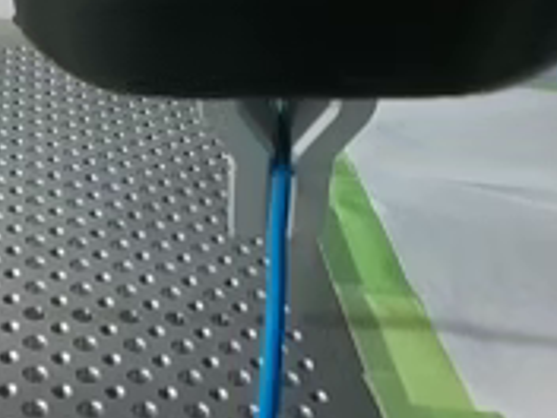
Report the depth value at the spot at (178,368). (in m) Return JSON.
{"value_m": 0.379}
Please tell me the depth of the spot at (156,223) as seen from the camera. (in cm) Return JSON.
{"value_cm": 48.3}
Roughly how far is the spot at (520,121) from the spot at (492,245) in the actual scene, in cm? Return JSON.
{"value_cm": 22.6}
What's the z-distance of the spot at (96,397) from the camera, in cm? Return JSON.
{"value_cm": 35.5}
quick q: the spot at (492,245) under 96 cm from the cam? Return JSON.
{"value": true}
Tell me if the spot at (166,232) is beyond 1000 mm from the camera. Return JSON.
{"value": false}
